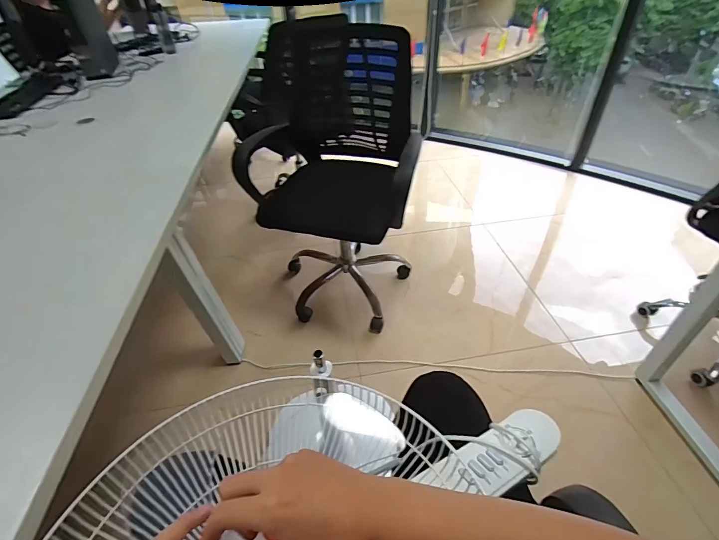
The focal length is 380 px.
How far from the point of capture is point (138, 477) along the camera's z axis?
1.450 ft

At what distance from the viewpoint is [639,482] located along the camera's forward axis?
109.8cm

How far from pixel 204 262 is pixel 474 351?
4.386 ft

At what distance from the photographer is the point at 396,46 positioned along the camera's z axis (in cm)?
121.1

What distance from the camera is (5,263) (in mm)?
1096

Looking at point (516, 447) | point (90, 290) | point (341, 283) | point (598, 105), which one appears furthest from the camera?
point (598, 105)

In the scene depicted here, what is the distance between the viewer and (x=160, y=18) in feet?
6.522

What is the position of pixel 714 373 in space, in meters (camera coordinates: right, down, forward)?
(1.223, 0.357, 1.308)

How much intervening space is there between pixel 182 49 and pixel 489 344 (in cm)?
227.7

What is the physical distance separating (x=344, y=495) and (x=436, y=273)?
1.577 m

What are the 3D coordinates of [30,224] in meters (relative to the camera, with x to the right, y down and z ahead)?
(-1.023, -0.140, 1.179)

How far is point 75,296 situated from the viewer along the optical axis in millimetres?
1248

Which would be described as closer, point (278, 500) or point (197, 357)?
point (278, 500)

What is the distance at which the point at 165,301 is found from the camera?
56.05 inches

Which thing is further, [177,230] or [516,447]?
[177,230]

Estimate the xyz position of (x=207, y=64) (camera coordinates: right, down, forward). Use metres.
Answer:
(-0.844, -1.140, 2.103)

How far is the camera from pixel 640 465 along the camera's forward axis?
1125 mm

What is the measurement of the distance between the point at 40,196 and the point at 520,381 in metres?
1.726

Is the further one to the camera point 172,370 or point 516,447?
point 172,370

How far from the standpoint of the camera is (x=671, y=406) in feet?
4.003

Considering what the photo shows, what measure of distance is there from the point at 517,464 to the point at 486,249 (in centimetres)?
156.6

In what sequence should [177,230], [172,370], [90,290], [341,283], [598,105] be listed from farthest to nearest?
[598,105], [341,283], [172,370], [90,290], [177,230]

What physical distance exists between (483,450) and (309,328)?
1124 millimetres
